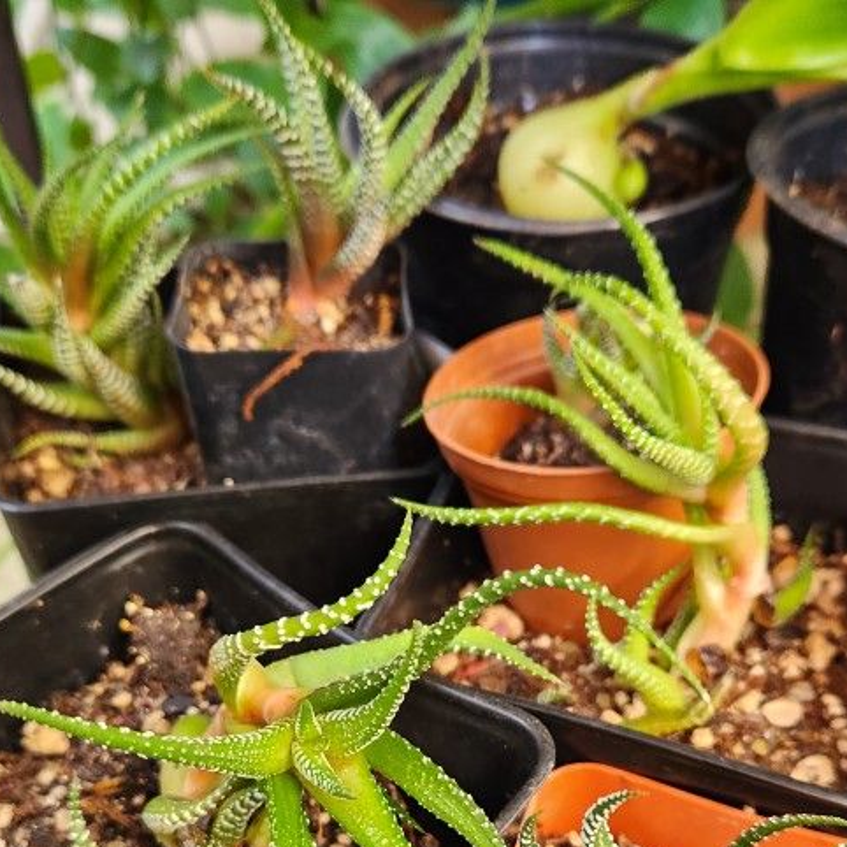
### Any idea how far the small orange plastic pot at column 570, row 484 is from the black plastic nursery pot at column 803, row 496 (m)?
Looks like 0.067 meters.

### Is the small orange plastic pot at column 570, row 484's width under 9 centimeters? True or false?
true

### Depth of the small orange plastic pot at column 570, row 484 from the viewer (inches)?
Roughly 13.5 inches from the viewpoint.

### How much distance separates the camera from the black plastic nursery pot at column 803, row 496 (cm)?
About 38.3 centimeters.

